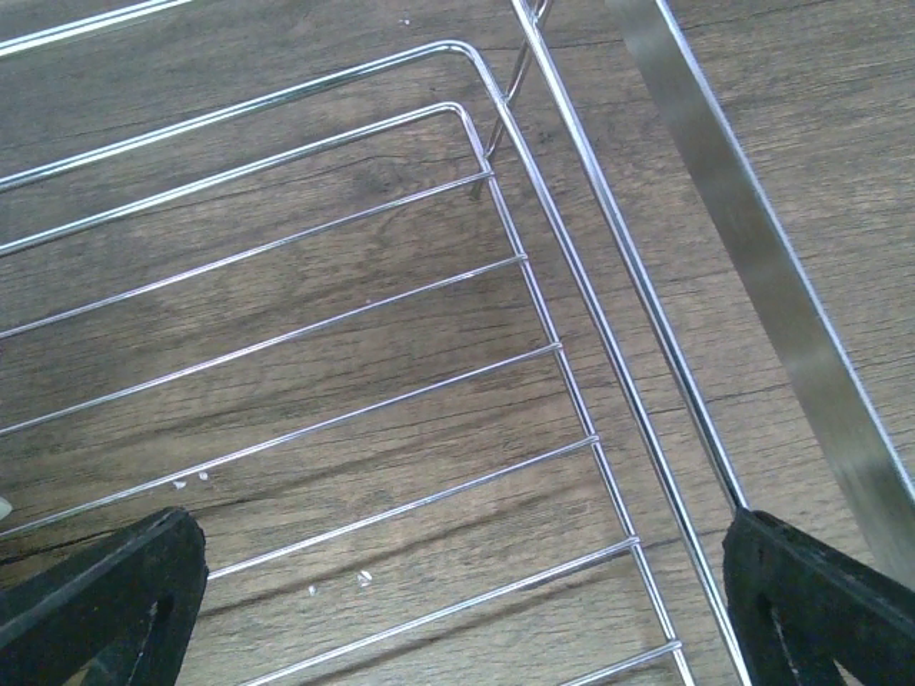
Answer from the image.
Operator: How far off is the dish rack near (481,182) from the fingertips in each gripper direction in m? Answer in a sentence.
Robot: The move is 0.006 meters to the right, 0.038 meters up and 0.142 meters forward.
